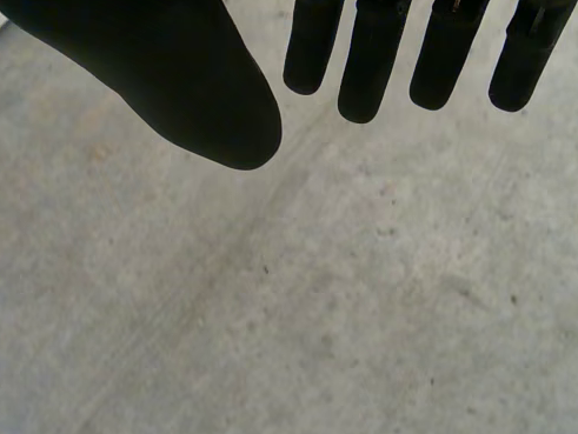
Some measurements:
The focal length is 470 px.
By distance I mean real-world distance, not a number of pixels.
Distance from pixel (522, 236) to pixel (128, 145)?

That's roughly 605 mm.

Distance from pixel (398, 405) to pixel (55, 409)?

That's roughly 463 mm.

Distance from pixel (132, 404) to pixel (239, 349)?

That's roughly 161 mm.

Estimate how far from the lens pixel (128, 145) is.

Somewhere near 745 mm.

